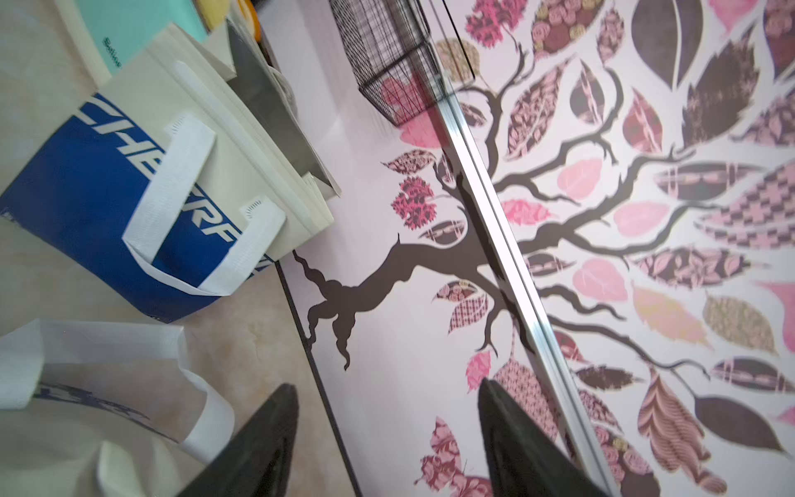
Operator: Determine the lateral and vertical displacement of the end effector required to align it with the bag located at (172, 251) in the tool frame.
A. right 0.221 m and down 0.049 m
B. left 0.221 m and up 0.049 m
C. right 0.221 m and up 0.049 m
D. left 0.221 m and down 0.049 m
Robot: D
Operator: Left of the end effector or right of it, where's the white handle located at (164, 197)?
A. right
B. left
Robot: B
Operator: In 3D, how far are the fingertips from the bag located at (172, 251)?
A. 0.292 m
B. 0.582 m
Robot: A
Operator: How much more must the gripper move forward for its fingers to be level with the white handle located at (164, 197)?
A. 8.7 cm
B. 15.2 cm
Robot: B
